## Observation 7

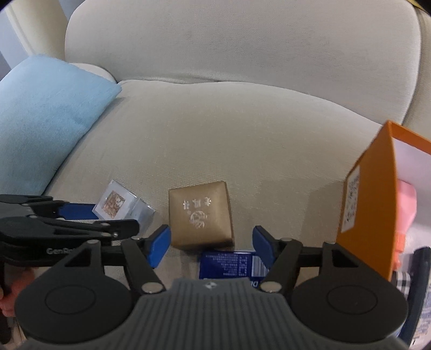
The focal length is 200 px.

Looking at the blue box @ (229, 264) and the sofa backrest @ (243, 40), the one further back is the sofa backrest.
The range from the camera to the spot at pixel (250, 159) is 26.7 cm.
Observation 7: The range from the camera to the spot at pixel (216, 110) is 32.9 cm.
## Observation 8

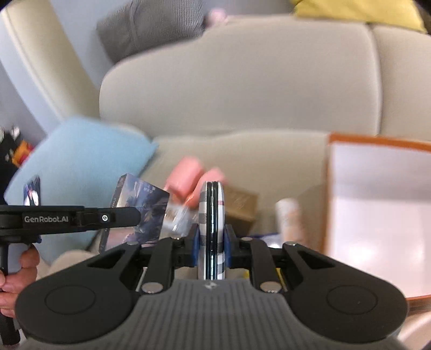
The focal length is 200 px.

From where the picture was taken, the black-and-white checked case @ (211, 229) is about 11.5 cm away.
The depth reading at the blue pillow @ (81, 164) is 43.1 cm.
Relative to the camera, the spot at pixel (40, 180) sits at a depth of 38.8 cm.
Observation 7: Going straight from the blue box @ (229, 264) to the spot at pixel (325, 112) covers 29.5 cm.
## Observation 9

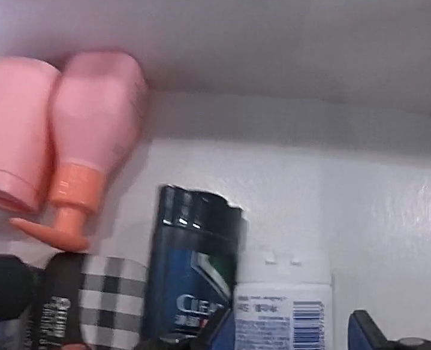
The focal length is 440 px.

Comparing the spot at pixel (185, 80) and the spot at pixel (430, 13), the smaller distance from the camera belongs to the spot at pixel (430, 13).
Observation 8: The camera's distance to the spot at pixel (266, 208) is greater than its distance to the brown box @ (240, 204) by 4.5 cm.
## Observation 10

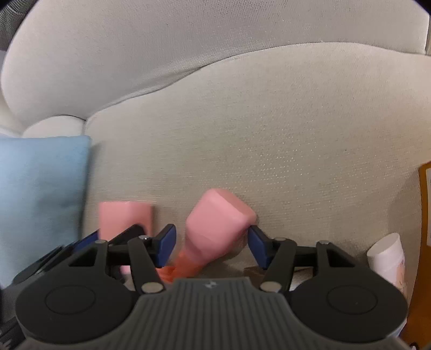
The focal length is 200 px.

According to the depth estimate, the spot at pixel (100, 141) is 32.3 cm from the camera.
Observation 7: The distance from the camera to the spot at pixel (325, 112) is 29.3 cm.
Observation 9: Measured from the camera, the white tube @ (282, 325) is 18.7 cm away.
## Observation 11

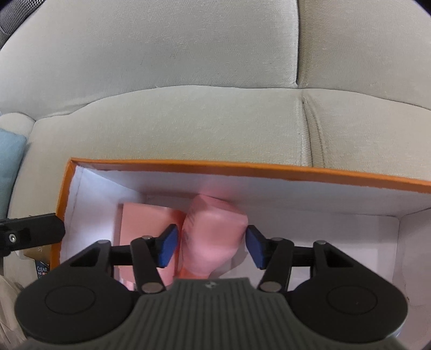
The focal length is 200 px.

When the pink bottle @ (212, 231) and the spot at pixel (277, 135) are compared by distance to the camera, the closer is the pink bottle @ (212, 231).
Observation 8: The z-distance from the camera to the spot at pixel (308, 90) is 38.7 cm.
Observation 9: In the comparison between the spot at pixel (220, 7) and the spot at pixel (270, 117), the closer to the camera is the spot at pixel (220, 7).
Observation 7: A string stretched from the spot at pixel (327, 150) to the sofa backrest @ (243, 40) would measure 26.0 cm.
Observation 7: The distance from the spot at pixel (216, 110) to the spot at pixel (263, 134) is 9.5 cm.
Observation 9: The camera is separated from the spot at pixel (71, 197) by 20.3 cm.
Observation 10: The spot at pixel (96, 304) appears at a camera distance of 4.3 cm.
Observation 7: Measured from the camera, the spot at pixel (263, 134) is 28.5 cm away.
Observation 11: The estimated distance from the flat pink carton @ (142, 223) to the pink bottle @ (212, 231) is 5.4 cm.
